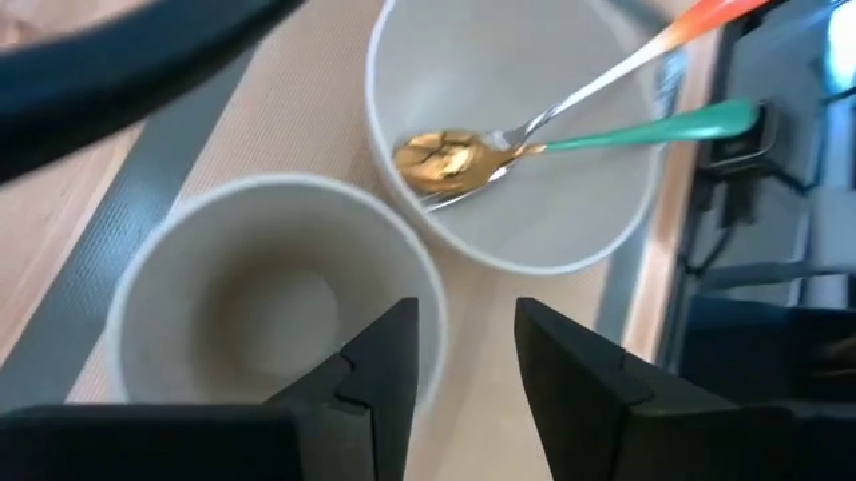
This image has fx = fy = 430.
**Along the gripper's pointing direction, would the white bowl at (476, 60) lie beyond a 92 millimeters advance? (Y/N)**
Y

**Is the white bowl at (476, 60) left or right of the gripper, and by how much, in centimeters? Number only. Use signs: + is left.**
-1.6

